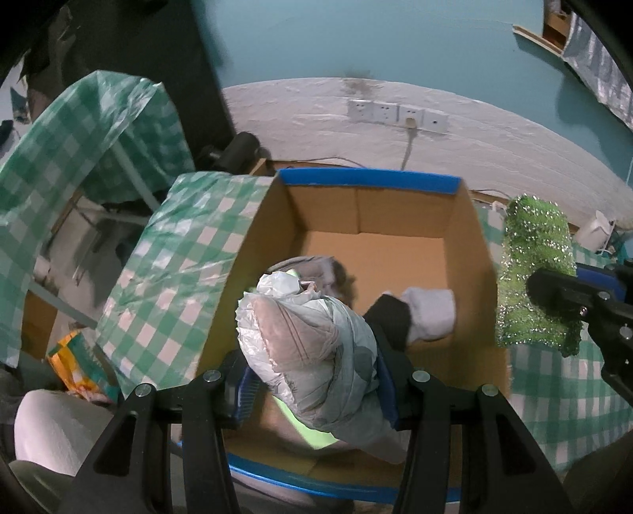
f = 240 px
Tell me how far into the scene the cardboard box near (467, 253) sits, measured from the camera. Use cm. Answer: 22.3 centimeters
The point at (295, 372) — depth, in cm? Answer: 7.3 centimeters
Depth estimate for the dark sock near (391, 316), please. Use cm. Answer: 22.8 centimeters
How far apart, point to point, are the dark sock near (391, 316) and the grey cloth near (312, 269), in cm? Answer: 9.2 centimeters
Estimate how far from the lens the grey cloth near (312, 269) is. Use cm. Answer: 24.3 centimeters
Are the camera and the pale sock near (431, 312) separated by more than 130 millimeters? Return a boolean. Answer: True
